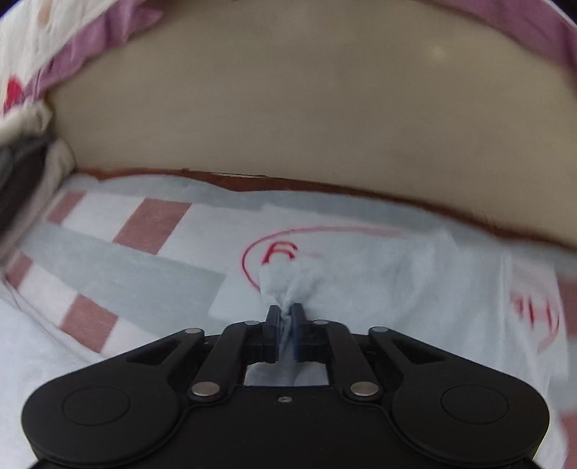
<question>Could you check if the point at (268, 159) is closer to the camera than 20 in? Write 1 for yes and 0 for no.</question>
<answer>1</answer>
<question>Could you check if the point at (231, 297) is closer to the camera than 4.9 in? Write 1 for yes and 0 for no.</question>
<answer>0</answer>
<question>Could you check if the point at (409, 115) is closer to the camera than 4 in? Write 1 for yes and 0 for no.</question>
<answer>0</answer>
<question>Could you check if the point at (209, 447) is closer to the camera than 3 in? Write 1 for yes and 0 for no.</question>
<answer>1</answer>
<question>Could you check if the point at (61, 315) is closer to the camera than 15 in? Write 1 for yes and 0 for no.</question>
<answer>1</answer>
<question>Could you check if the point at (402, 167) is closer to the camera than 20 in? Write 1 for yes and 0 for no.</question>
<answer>1</answer>
